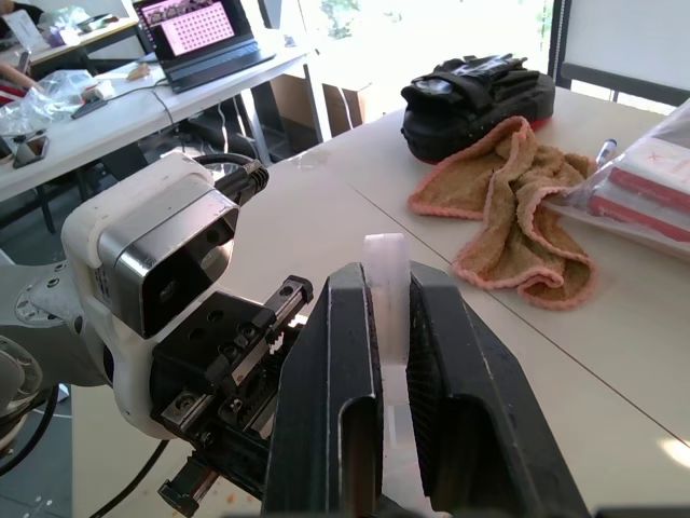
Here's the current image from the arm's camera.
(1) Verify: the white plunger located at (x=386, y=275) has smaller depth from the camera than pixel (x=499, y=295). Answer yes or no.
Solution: yes
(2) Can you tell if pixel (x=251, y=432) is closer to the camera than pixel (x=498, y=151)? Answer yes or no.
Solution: yes
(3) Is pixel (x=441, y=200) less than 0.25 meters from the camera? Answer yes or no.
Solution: no
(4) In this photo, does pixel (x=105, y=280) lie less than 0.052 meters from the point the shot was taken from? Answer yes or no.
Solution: no
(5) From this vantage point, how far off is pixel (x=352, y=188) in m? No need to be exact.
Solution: 0.59 meters
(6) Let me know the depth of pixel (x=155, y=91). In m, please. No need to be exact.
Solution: 1.39 meters
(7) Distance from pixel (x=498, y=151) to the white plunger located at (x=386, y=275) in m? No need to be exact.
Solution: 0.53 meters
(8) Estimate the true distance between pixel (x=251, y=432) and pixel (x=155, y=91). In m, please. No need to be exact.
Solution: 1.50 meters
